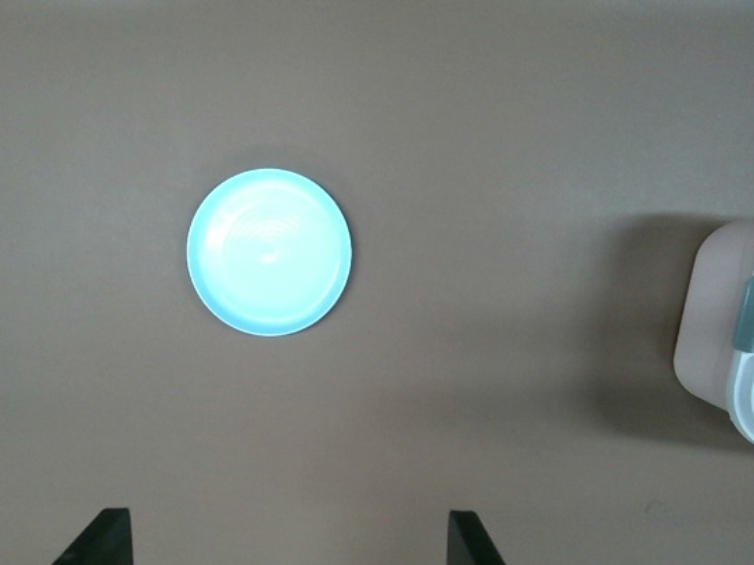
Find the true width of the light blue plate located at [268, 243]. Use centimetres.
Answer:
18.4 centimetres
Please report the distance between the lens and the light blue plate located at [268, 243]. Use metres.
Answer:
0.609 metres
